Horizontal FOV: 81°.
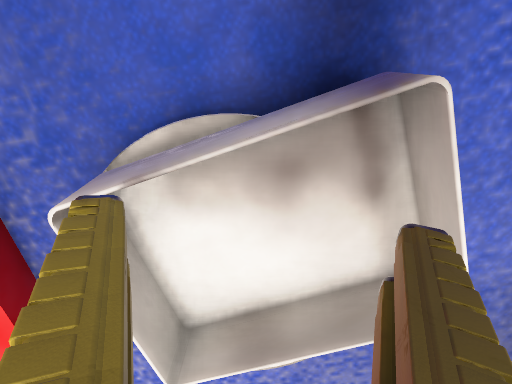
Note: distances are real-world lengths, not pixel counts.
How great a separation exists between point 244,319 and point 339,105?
7.73 inches

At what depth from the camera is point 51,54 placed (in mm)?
211

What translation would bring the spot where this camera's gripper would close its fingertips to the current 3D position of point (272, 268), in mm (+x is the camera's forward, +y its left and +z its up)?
(105, -12, -36)

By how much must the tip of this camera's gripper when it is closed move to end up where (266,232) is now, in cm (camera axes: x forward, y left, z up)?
(9.1, -0.6, -0.5)

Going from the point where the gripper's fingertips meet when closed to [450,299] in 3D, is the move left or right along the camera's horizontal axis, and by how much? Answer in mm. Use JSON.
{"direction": "right", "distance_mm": 56}

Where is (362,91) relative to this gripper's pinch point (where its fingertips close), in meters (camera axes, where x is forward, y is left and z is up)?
(0.012, -0.054, 0.080)

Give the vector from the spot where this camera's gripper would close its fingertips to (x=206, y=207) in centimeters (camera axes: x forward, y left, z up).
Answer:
(8.3, 3.9, 1.5)

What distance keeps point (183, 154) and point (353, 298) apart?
0.17 m

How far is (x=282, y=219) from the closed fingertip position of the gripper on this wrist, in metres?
0.09

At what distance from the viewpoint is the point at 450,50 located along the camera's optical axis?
206 mm

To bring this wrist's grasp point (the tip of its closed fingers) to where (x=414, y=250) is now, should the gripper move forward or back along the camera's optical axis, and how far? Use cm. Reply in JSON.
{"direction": "back", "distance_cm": 2.9}

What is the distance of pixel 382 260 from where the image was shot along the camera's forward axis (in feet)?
0.80

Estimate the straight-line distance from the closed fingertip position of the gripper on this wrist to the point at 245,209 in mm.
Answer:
85

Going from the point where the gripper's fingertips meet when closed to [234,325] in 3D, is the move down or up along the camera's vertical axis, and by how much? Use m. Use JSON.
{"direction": "down", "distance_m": 0.087}

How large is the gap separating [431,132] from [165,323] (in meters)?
0.23

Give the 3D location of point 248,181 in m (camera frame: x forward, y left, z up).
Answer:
(0.218, 0.005, 0.008)

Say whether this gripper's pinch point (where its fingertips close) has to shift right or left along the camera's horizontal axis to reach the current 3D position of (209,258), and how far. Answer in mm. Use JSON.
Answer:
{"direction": "left", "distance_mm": 40}

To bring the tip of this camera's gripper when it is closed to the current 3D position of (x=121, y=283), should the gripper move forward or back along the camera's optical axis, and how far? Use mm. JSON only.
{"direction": "back", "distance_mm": 60}

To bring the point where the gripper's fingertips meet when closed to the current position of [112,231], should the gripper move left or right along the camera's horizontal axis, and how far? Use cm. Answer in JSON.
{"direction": "left", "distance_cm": 5.3}

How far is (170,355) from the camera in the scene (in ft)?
0.78
